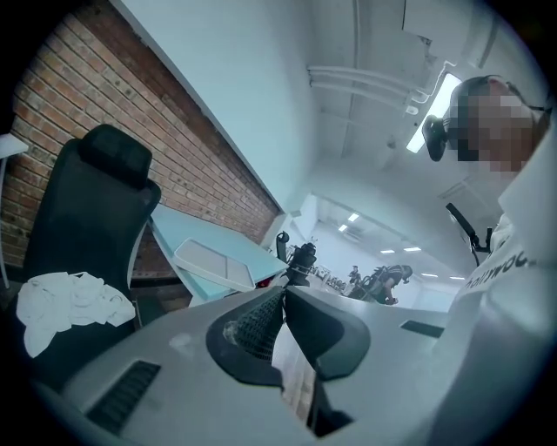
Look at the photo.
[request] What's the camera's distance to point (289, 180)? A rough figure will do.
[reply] 2.1 meters
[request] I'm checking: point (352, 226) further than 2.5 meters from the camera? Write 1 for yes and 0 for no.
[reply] 1
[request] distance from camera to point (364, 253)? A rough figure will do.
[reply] 5.3 meters
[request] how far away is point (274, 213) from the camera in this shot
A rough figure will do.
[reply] 2.5 meters
